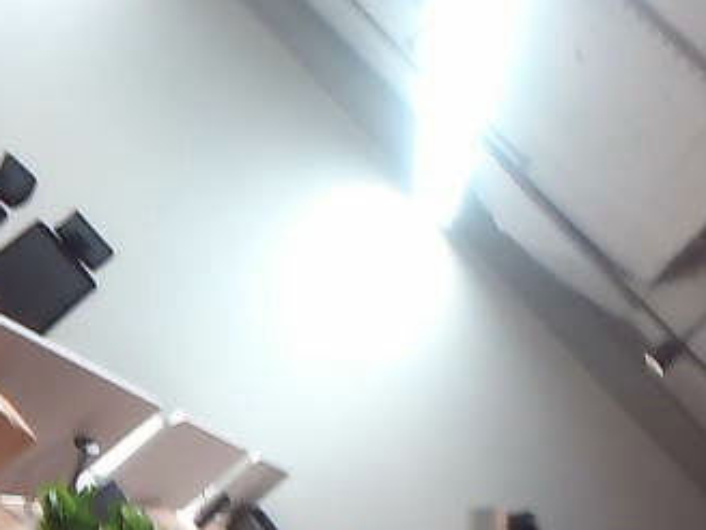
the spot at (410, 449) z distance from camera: 499.4 centimetres
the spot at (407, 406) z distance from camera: 505.9 centimetres
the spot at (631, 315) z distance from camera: 479.0 centimetres
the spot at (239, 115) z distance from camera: 539.1 centimetres
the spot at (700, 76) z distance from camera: 280.6 centimetres
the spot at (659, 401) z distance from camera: 523.0 centimetres
